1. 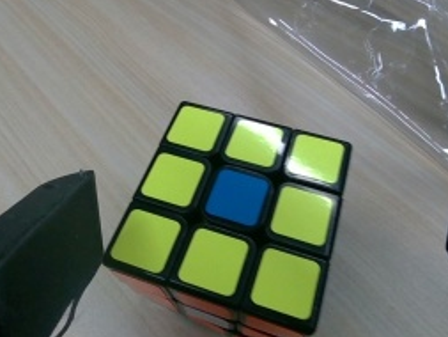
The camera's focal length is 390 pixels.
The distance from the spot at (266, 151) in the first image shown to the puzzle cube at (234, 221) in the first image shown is 0.9 inches.
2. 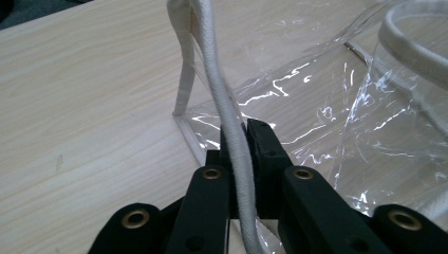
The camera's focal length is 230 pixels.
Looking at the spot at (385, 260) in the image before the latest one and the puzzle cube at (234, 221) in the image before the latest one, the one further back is the spot at (385, 260) in the image before the latest one.
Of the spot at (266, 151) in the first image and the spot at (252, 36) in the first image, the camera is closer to the spot at (266, 151) in the first image.
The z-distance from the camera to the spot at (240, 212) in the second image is 3.0 inches.
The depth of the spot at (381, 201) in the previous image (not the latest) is 6.5 inches.
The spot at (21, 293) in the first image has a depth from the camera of 2.5 inches.
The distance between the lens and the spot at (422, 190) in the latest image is 8.9 inches.
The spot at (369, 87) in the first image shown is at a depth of 7.8 inches.
